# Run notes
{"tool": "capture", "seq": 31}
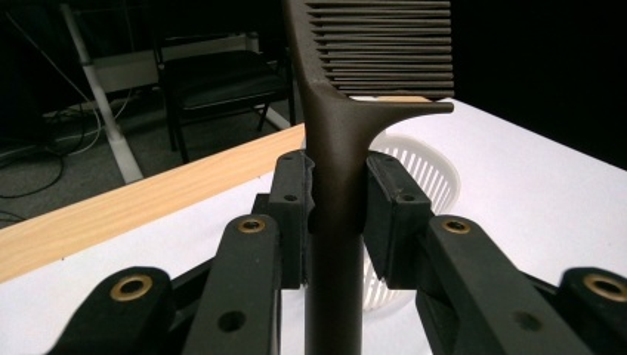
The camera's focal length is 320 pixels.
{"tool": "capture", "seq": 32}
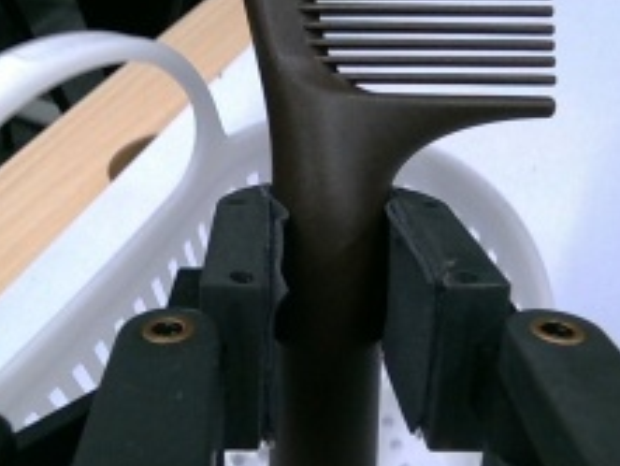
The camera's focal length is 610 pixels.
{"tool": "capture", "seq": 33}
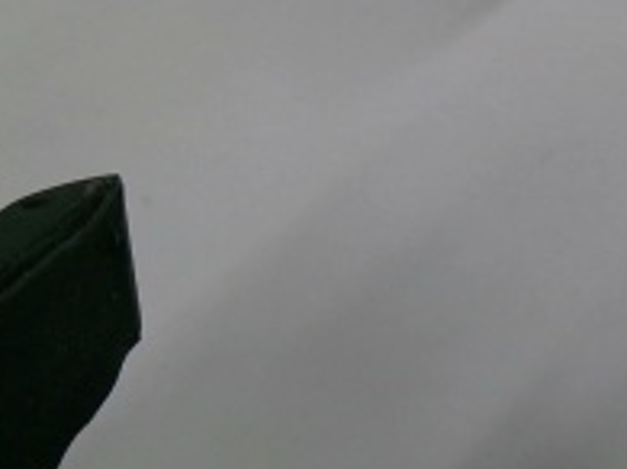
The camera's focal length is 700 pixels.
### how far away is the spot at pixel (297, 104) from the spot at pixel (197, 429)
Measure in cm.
9.6

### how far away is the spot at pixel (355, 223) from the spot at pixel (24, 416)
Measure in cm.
11.9

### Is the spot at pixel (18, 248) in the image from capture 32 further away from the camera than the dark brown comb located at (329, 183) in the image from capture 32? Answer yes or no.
Yes.

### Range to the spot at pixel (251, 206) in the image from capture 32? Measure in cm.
10.1

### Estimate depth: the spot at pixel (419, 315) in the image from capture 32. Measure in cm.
8.5

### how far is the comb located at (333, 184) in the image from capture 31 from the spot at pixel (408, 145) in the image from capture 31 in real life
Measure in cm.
19.9

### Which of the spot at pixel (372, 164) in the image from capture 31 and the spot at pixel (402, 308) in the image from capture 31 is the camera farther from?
spot at pixel (402, 308) in the image from capture 31

